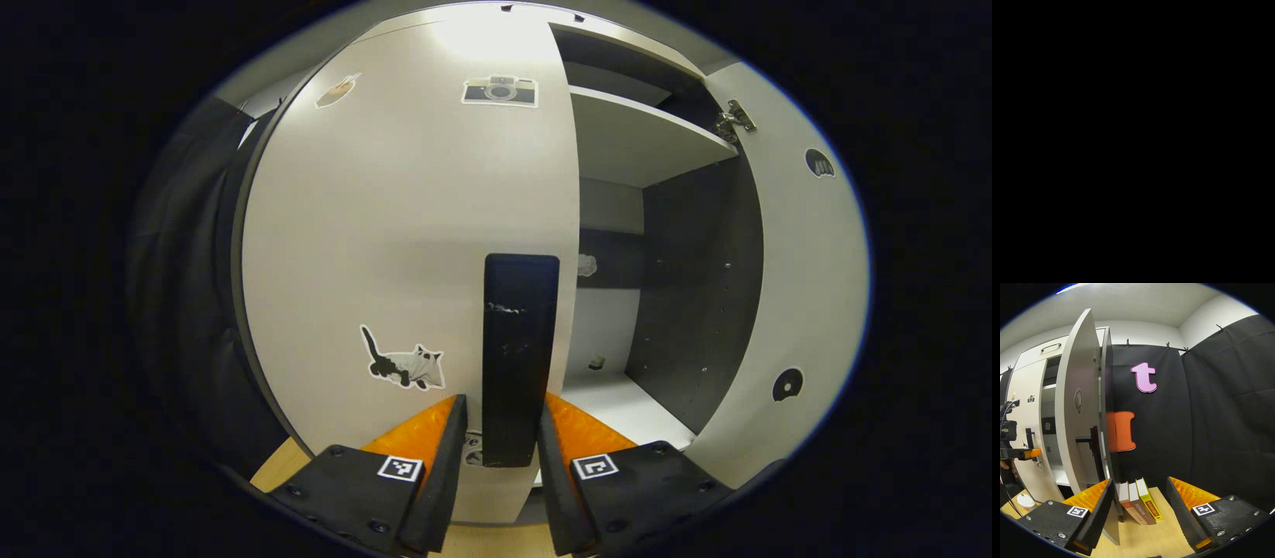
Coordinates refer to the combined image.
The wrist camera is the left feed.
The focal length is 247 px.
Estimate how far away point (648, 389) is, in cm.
36.6
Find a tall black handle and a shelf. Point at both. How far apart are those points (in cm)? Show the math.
Tall black handle: pixel (519, 340), depth ~ 9.8 cm
Shelf: pixel (636, 139), depth ~ 21.3 cm
Difference in the image plane ~ 26.9 cm
Depth difference = 21.3 - 9.8 = 11.5 cm
Straight-line distance = sqrt(difference in the image plane**2 + depth difference**2) = sqrt(26.9**2 + 11.5**2) = 29.3 cm
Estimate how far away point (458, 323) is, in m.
0.131
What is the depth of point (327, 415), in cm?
14.0
